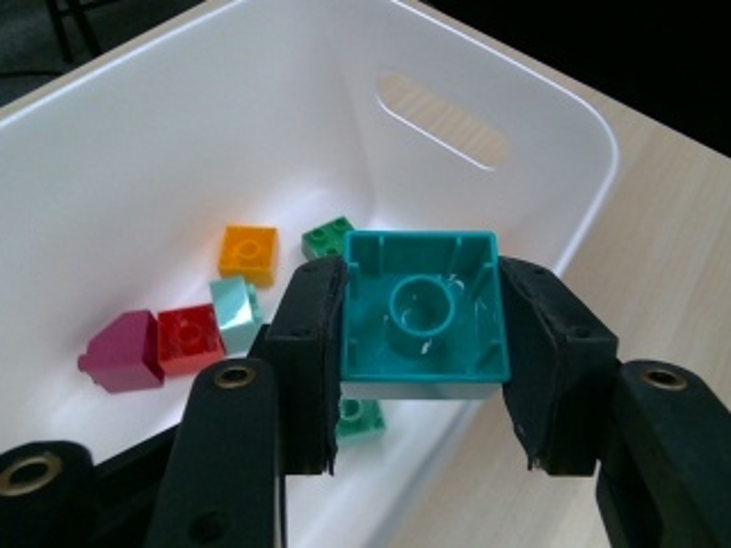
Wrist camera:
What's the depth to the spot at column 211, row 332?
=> 26.7 cm.
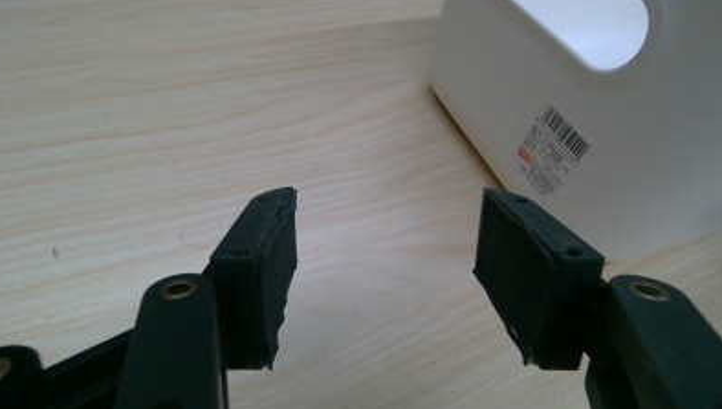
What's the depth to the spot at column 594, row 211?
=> 16.4 cm.
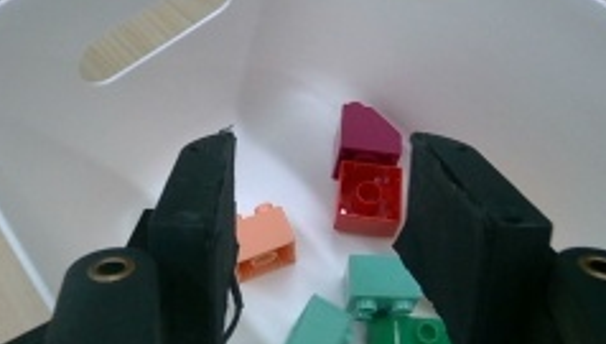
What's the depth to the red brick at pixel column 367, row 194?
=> 28.5 cm.
